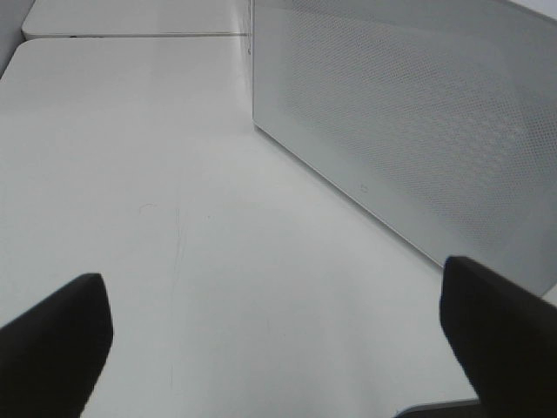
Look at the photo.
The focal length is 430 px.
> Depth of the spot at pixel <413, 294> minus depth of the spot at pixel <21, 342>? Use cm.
31.4
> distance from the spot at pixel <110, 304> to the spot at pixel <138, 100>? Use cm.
29.3
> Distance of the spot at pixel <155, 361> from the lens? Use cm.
34.7
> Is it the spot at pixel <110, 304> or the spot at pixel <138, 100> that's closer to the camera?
spot at pixel <110, 304>
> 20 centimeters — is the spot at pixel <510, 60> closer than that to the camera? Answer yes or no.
No
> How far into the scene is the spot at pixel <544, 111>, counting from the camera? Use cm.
26.7
